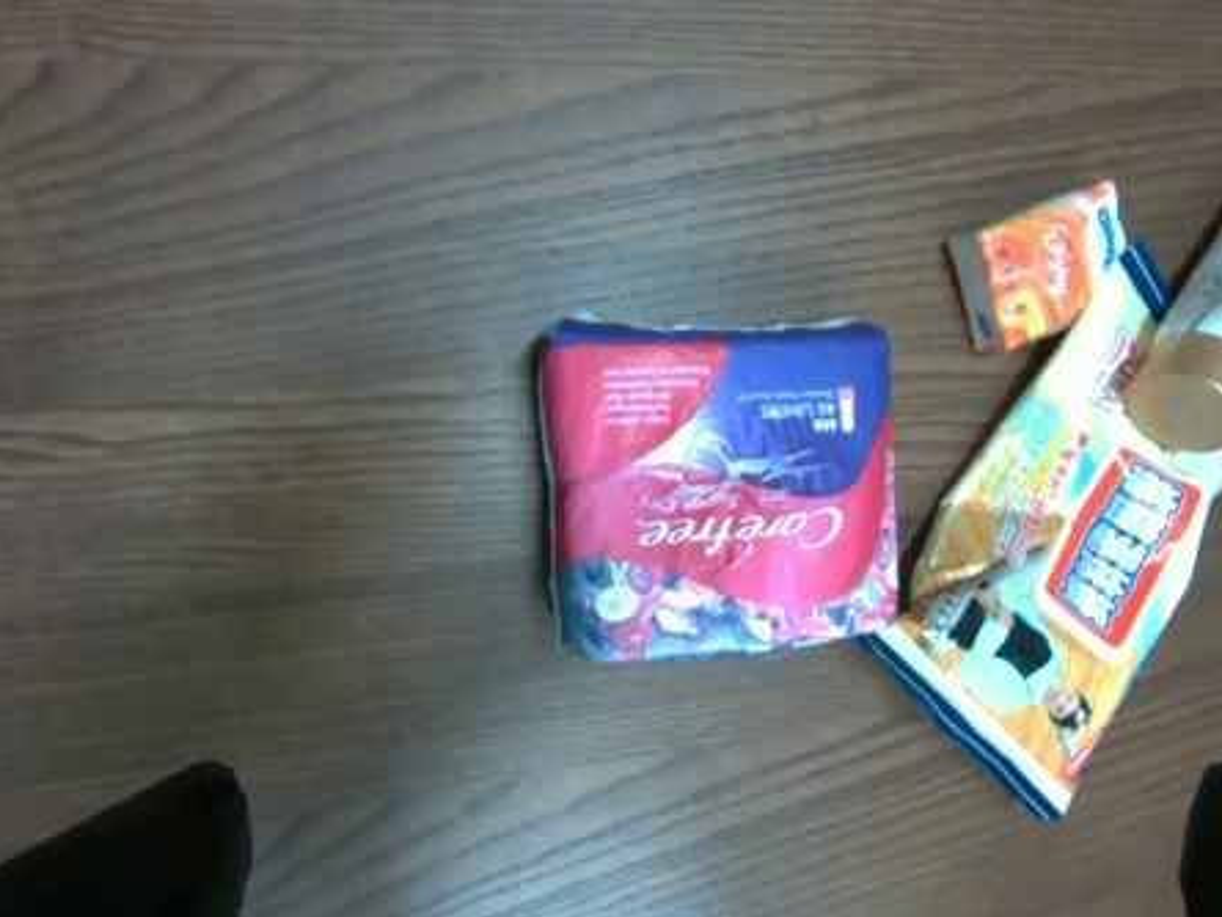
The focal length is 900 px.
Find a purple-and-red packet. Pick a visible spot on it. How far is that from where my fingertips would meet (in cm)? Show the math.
Where the fingertips would meet: at (690, 814), depth ≈ 9.5 cm
Purple-and-red packet: at (716, 428), depth ≈ 31.9 cm
Ahead = object depth - fingertip depth = 31.9 - 9.5 = 22.4 cm
Right of the fingertips ≈ 0.7 cm
Down from the fingertips ≈ -5.8 cm
Total distance = sqrt(ahead^2 + right^2 + down^2) = sqrt(22.4^2 + 0.7^2 + (-5.8)^2) = 23.1 cm
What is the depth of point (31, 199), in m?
0.310
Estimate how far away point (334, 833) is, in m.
0.352
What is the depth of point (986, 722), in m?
0.374
